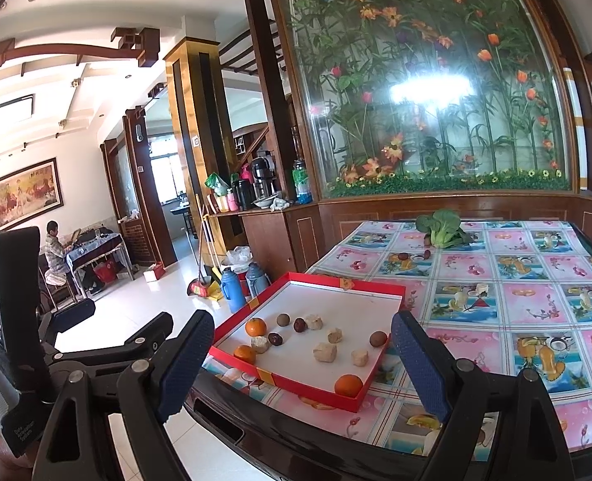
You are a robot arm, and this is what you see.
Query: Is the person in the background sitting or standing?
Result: Sitting
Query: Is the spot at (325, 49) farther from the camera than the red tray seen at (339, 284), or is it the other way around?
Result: That would be the spot at (325, 49).
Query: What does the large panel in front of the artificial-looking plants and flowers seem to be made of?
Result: Clear glass
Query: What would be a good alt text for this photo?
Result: A robot gripper faces a shallow box of fruit and small lumpy items on a table with a colorful patterned cover.
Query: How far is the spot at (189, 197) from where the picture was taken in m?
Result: I'd estimate 2.38 meters.
